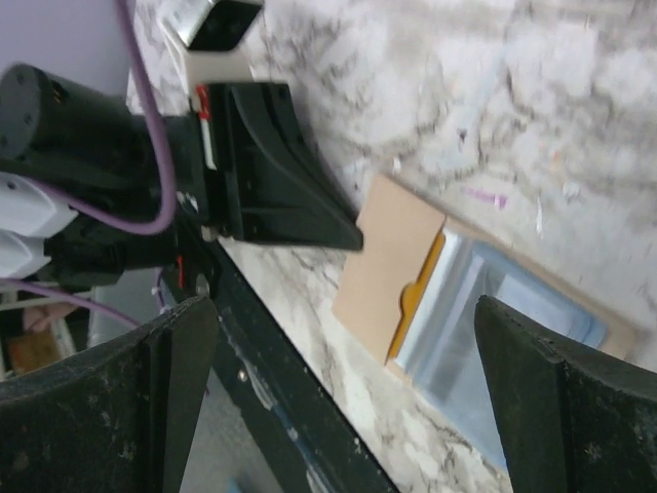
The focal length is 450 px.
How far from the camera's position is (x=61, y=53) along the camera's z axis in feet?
1.993

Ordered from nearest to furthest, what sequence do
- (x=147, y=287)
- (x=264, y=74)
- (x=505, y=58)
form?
(x=505, y=58), (x=264, y=74), (x=147, y=287)

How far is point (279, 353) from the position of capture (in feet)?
1.260

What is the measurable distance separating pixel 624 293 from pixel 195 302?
16.3cm

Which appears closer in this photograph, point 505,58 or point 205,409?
point 505,58

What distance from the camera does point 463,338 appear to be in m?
0.229

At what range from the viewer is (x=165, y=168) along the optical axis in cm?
30.0

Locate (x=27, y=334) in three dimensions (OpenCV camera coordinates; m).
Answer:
(-1.552, 0.455, 2.393)

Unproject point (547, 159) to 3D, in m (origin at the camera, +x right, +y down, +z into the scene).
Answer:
(0.097, -0.038, 0.189)

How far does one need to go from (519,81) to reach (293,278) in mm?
220

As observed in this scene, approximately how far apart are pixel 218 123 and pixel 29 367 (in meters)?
2.499

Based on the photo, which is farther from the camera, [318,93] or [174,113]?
[174,113]

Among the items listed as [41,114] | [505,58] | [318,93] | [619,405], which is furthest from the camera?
[318,93]

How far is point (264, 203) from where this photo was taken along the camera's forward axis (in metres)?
0.291

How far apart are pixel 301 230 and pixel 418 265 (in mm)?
83

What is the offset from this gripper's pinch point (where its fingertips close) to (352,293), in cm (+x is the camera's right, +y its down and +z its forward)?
(1.1, 1.0, 13.8)

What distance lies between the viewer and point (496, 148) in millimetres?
208

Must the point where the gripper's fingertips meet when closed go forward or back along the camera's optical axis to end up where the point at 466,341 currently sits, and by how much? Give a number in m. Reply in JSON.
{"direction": "forward", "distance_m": 0.078}

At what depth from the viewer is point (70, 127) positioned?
272 millimetres

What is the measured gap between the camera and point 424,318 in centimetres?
24.0

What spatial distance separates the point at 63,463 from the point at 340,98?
258mm

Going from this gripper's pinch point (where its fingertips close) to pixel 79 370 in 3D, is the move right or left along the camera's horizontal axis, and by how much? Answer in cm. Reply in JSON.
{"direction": "left", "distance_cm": 5.3}

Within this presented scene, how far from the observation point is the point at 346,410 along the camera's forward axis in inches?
12.49

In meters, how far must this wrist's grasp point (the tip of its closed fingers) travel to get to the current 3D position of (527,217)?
0.106

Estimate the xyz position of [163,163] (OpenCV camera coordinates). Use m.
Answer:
(-0.107, -0.054, 0.300)

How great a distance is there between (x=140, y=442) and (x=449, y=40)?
21.8cm

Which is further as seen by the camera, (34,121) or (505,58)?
(34,121)
